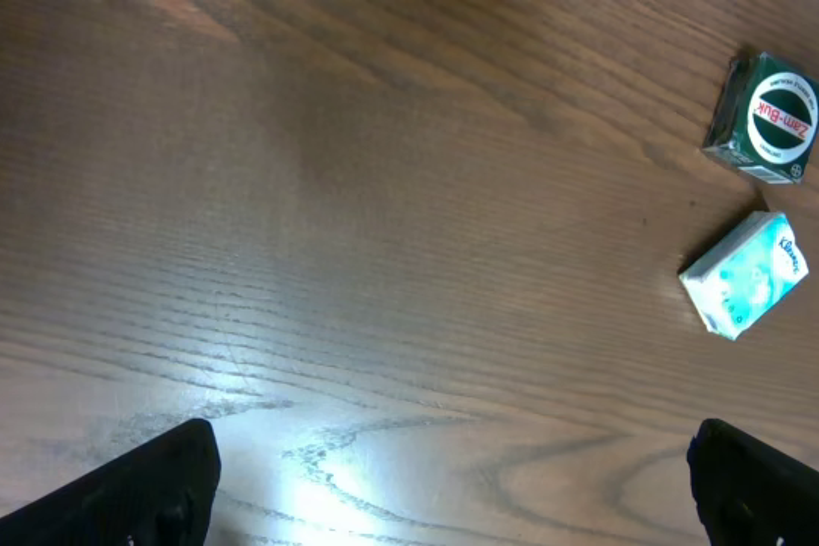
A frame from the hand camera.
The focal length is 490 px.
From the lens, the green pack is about 304 millimetres away.
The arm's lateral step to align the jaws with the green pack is 203 millimetres to the right.
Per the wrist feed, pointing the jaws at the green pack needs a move up.
